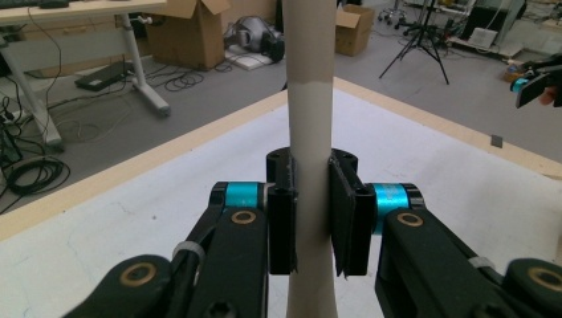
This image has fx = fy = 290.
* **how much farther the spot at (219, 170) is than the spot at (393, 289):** 39 cm
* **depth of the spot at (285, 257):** 8 cm
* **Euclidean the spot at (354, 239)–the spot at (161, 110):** 182 cm
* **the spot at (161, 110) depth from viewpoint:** 171 cm
